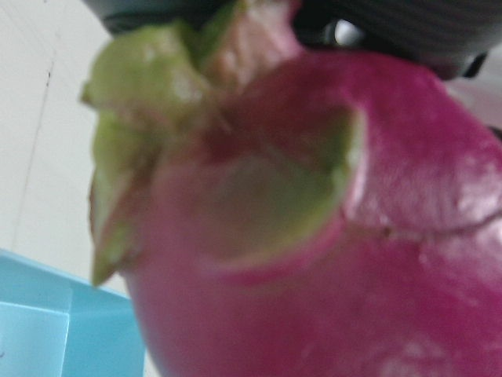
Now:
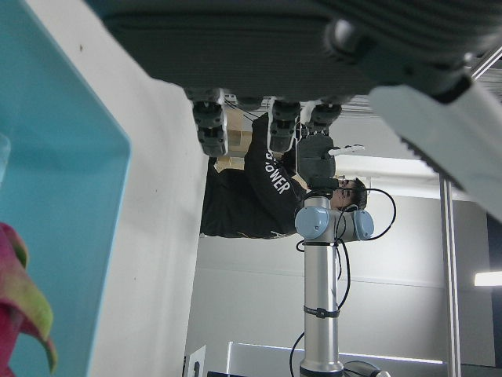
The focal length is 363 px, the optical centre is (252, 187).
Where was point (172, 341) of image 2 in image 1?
out of view
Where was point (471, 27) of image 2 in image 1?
on the gripper
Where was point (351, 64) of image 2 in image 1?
on the gripper
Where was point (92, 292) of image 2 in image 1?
out of view
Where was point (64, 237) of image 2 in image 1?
out of view
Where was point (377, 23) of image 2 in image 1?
on the gripper
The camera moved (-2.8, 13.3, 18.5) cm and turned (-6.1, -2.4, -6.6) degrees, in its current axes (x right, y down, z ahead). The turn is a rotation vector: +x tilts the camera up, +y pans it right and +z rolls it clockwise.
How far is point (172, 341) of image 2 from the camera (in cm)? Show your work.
Match in image 1: out of view, so can't triangulate
Estimated depth ≈ 82.9 cm
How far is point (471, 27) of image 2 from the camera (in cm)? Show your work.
Match in image 1: it moves with the camera, so can't triangulate
Estimated depth ≈ 6.2 cm
